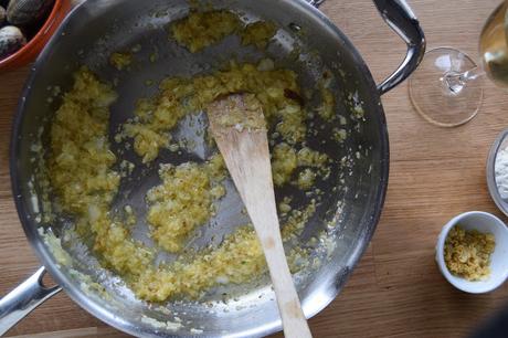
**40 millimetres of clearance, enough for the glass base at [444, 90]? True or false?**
false

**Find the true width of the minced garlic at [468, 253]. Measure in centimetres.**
4.4

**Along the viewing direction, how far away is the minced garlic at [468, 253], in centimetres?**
84.8

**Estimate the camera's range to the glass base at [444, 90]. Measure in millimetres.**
880

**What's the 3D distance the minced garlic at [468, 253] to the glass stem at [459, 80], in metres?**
0.146

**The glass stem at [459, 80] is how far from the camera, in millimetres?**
876

